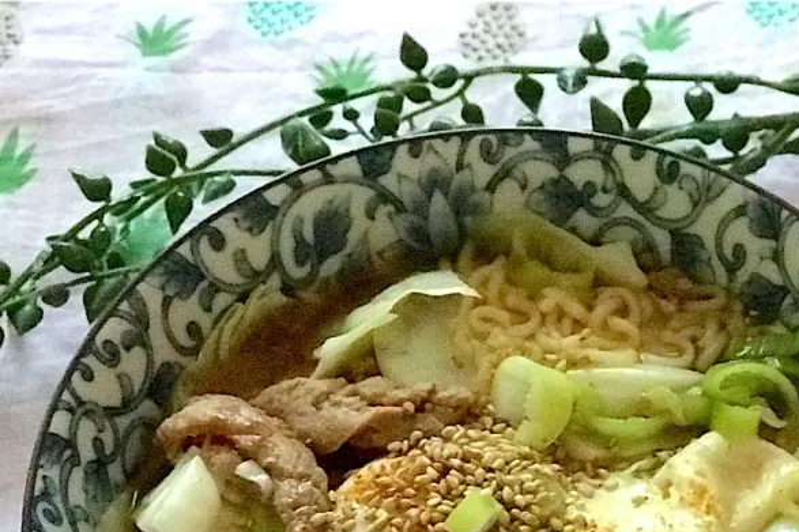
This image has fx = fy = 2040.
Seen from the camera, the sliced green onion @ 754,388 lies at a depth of 40.5 centimetres.
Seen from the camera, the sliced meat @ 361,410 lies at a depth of 39.8 centimetres.
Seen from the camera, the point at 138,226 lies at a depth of 46.4 centimetres.
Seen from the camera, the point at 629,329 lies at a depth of 42.1 centimetres.
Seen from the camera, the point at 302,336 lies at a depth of 42.5 centimetres.
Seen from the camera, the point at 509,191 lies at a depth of 42.3 centimetres.
